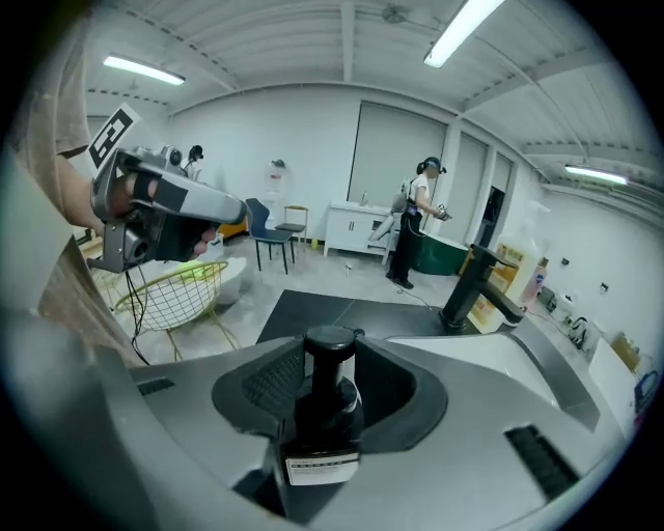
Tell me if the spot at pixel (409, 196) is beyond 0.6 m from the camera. Yep.
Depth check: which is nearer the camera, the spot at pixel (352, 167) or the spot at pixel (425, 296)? The spot at pixel (425, 296).
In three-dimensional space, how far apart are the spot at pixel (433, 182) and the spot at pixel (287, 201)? Approx. 2.62 m.
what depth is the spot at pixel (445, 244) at Approx. 2.02 m.
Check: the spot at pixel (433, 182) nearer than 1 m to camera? Nope.
